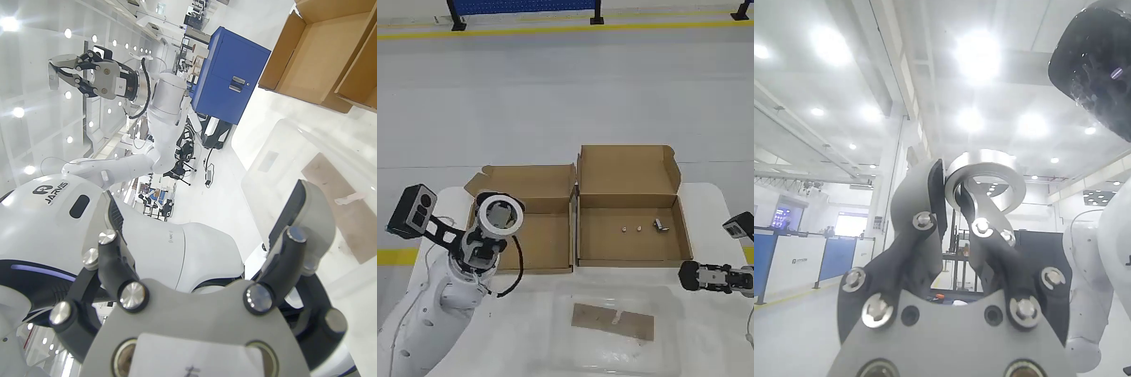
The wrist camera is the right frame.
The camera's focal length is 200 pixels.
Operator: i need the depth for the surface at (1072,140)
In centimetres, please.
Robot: The depth is 632 centimetres.
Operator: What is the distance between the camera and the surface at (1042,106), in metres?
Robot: That's 5.39 metres.
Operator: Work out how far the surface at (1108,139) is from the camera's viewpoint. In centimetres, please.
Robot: The depth is 598 centimetres.
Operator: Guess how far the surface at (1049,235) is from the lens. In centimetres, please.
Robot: Depth: 440 centimetres.
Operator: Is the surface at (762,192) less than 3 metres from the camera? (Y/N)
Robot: N
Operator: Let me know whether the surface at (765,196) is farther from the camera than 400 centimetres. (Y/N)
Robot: Y
